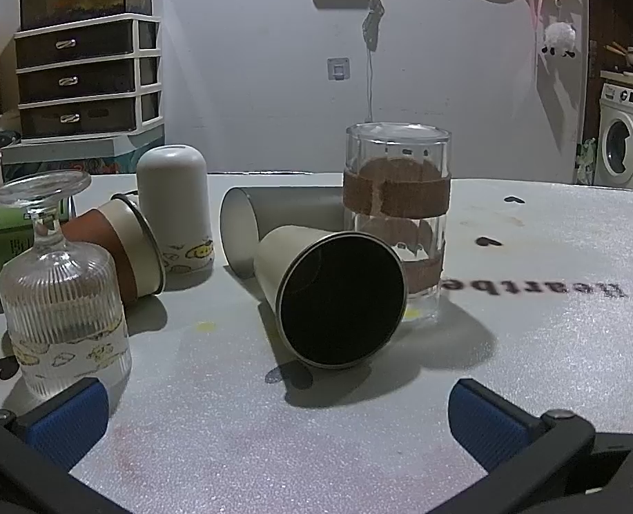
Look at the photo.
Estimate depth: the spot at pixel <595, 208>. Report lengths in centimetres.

61.5

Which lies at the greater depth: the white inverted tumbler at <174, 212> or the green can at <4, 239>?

white inverted tumbler

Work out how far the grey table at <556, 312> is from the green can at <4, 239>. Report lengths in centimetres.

43.9

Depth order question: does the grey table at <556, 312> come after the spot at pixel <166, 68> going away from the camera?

no

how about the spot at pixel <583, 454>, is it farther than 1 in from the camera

yes

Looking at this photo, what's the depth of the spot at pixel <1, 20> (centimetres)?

120.1

